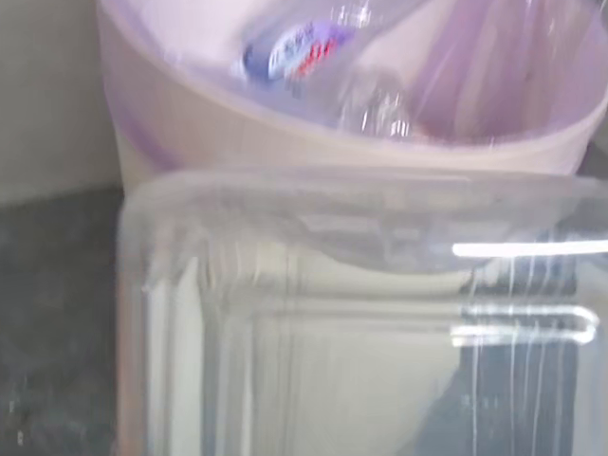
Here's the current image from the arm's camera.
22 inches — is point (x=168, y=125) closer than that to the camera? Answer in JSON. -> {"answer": true}
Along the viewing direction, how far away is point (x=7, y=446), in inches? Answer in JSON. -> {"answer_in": 18.0}
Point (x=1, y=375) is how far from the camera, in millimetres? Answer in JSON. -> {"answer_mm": 492}
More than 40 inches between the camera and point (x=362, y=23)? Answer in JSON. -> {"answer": false}
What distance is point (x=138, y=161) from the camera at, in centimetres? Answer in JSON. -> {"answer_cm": 29.0}
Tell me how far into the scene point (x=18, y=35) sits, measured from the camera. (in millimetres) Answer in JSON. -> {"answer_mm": 546}
